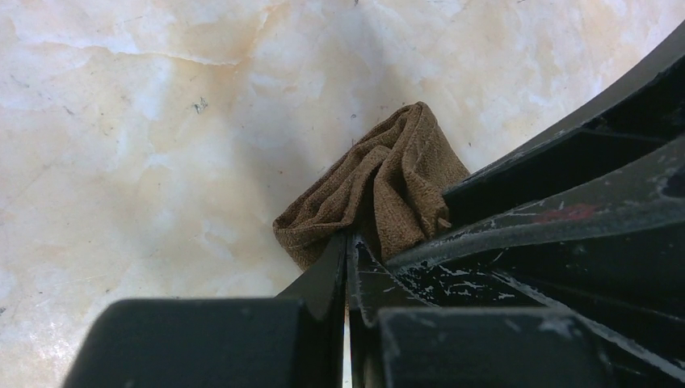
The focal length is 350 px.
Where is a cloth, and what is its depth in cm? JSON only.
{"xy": [376, 194], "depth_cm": 13.8}
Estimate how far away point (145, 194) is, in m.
0.135
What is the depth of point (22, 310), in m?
0.122
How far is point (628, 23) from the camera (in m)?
0.227
